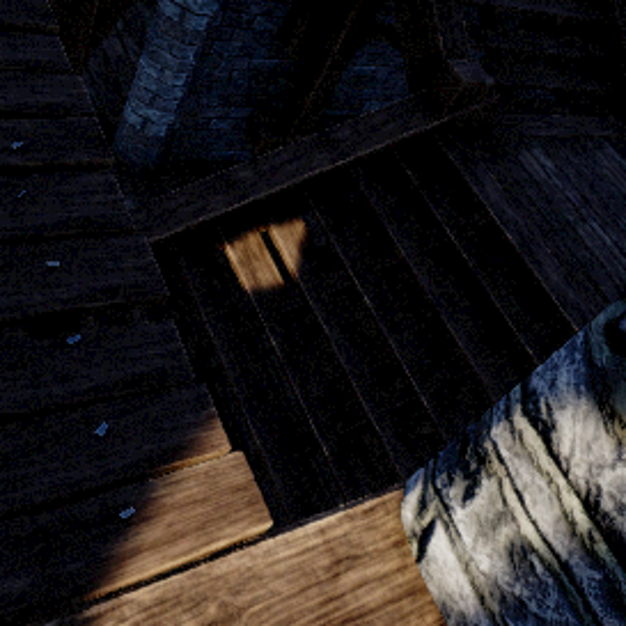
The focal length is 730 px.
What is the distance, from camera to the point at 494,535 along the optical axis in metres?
2.01

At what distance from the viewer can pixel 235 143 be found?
9233 mm

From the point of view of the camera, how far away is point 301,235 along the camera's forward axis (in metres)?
5.90

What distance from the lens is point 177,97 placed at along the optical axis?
7.95 m

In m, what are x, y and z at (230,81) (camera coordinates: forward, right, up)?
(8.25, -0.96, 2.73)

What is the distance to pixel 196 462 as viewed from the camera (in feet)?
7.26

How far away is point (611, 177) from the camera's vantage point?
715 centimetres

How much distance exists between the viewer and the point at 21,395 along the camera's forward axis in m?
2.08

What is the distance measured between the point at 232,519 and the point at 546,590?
84 cm

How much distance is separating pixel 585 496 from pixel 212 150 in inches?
317

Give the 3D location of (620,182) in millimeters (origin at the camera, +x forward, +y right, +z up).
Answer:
(7183, 3049, 1336)

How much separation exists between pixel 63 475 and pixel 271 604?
25.3 inches

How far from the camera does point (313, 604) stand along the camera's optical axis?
2082 mm

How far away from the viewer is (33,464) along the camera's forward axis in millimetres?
1986

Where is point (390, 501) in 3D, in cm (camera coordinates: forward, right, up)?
(237, 24, -56)
